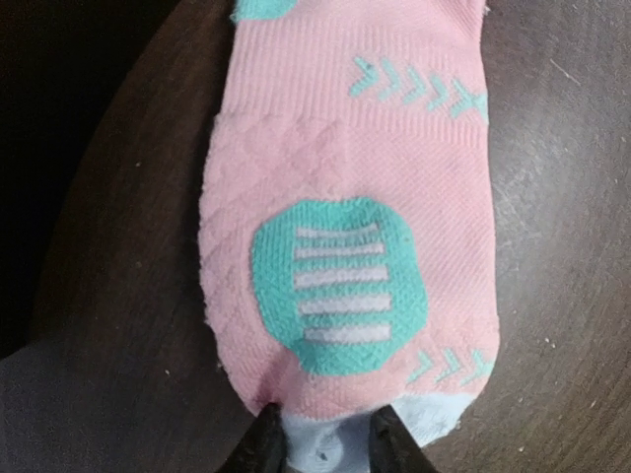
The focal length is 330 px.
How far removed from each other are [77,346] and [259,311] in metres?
0.088

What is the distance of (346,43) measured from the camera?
3.56 inches

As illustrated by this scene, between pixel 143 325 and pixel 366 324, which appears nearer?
pixel 366 324

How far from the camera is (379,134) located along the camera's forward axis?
0.307 feet

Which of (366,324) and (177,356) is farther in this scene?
(177,356)

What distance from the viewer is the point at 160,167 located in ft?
0.331

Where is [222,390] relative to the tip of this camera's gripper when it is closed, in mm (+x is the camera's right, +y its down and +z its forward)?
(-38, -1, 16)

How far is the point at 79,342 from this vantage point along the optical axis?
10.5 cm

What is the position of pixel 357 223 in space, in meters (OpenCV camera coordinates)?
(0.009, -0.006, 0.089)

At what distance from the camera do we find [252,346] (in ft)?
0.282

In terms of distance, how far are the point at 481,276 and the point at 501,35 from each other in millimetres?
96

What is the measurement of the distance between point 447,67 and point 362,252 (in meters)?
0.069

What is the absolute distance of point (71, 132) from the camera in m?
0.085

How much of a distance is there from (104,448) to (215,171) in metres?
0.136

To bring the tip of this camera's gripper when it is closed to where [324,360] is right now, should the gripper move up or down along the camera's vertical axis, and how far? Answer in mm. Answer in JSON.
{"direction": "up", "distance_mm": 25}

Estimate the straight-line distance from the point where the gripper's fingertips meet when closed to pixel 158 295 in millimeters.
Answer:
70

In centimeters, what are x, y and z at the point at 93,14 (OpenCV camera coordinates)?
(-6.6, -6.6, 6.3)

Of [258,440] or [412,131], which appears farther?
[412,131]

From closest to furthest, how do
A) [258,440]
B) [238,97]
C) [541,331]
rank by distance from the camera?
[258,440]
[238,97]
[541,331]

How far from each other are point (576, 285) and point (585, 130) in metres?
0.067

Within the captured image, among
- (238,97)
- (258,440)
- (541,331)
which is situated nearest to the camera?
(258,440)

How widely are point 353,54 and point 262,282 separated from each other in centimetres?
7.3

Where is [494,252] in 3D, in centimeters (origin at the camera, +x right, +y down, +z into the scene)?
(5.6, 0.2, 10.0)

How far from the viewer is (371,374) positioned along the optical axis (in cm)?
7.9

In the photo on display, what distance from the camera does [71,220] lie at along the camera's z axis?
0.100 metres

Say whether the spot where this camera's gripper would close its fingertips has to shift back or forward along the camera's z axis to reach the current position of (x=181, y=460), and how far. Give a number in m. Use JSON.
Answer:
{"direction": "forward", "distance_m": 0.019}

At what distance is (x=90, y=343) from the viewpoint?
4.14 inches
